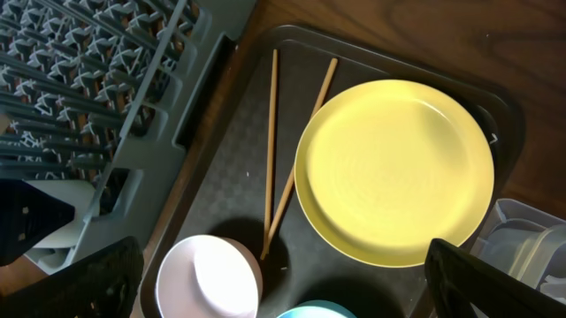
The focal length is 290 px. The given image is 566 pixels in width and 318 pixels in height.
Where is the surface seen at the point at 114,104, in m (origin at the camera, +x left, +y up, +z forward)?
(0.229, 0.073, 0.394)

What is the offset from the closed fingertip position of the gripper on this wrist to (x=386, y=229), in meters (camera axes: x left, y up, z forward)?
(-0.110, -0.040, 0.202)

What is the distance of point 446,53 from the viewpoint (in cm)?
30.0

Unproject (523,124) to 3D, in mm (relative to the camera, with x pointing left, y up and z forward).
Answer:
(-235, 32, 274)

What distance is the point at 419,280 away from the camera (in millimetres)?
285

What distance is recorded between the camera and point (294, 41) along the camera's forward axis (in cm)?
34.5

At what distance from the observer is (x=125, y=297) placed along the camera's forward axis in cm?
8.7

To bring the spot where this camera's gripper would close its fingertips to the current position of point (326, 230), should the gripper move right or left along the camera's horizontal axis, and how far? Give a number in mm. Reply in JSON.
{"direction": "right", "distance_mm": 50}

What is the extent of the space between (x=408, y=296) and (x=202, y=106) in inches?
12.48

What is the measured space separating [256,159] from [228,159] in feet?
0.119

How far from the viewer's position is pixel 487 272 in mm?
70

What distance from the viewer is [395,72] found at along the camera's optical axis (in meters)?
0.311

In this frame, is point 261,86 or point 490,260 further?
point 261,86

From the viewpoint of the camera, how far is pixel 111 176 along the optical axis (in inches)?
11.51

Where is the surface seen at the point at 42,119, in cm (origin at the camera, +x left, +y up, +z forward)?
(34.6, 5.5, 41.4)

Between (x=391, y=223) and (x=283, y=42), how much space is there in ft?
0.794

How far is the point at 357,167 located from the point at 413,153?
5.8cm

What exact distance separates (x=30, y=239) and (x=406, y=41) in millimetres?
410

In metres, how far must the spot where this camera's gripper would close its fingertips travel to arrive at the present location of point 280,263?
0.246

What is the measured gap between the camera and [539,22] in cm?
28.0

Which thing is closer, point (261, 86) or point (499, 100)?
point (499, 100)

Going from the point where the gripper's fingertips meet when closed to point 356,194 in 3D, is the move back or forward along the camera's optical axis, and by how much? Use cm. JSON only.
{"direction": "forward", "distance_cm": 21.4}

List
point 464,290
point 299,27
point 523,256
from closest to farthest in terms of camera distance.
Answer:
point 464,290, point 523,256, point 299,27

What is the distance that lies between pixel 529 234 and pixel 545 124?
0.105 metres

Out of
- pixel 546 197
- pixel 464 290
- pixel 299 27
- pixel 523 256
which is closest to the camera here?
pixel 464 290

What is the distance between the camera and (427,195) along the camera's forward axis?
289 millimetres

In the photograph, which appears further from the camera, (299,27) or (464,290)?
(299,27)
